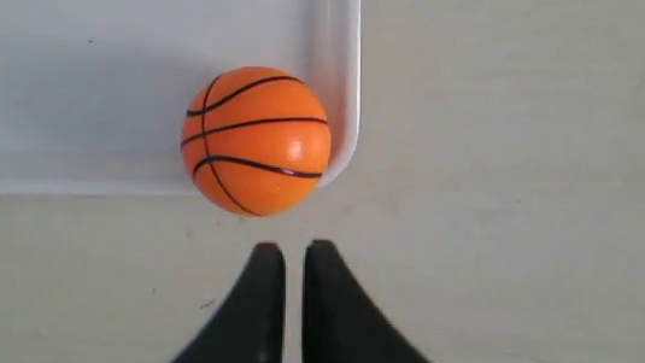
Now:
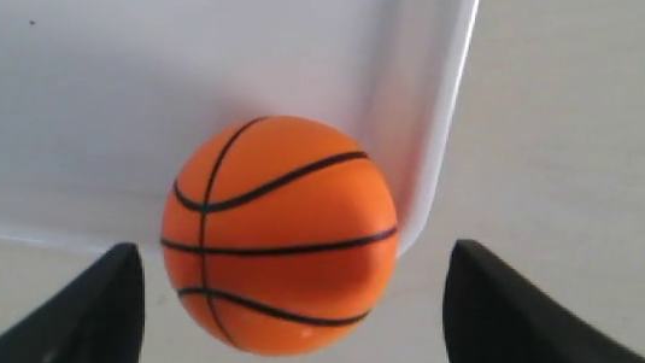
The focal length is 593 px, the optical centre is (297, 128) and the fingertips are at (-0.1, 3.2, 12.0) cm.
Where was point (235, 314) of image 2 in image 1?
[228, 170]
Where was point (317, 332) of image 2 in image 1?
[283, 185]
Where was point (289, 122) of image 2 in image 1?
[249, 67]
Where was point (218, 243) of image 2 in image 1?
[213, 126]
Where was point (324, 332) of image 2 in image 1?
[288, 185]
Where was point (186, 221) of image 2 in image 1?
[194, 122]
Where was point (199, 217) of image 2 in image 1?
[201, 117]
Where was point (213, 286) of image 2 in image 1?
[213, 153]
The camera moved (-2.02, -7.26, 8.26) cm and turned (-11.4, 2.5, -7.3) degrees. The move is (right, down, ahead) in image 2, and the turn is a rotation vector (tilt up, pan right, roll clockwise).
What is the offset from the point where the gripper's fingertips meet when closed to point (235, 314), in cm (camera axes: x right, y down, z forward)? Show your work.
Match in image 1: (228, 170)
Lens distortion: small
Without the rotation = (228, 170) rotated by (11.4, -2.5, 7.3) degrees = (204, 41)
Parallax in y = 41 − 314 = -273 px
Pixels from centre = 41 − 128 = -87 px
Depth = (focal length × move down − pixels from centre × move ahead) / parallax = (593 × (-7.26) − (-87) × 8.26) / (-273) = (-4305.18 − (-718.62)) / (-273) = -3586.56 / (-273) = 13.1 cm
Right of the camera = (x − centre x) × depth / focal length = (235 − 297) × 13.1 / 593 = -1.4 cm
Down from the camera = (y − centre y) × depth / focal length = (314 − 128) × 13.1 / 593 = 4.1 cm
Offset = (right, down, depth) − fingertips = (-1.4, 4.1, 13.1) − (-0.1, 3.2, 12.0) = (-1.3, 0.9, 1.1) cm
Between the fingers? maybe
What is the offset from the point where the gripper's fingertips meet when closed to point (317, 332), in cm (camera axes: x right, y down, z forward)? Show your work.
Match in image 1: (283, 185)
Lens distortion: small
Without the rotation = (283, 185) rotated by (11.4, -2.5, 7.3) degrees = (257, 63)
Parallax in y = 63 − 332 = -269 px
Pixels from centre = 63 − 128 = -65 px
Depth = (focal length × move down − pixels from centre × move ahead) / parallax = (593 × (-7.26) − (-65) × 8.26) / (-269) = (-4305.18 − (-536.9)) / (-269) = -3768.28 / (-269) = 14.0 cm
Right of the camera = (x − centre x) × depth / focal length = (317 − 297) × 14.0 / 593 = 0.5 cm
Down from the camera = (y − centre y) × depth / focal length = (332 − 128) × 14.0 / 593 = 4.8 cm
Offset = (right, down, depth) − fingertips = (0.5, 4.8, 14.0) − (-0.1, 3.2, 12.0) = (0.6, 1.6, 2.0) cm
Between the fingers? no
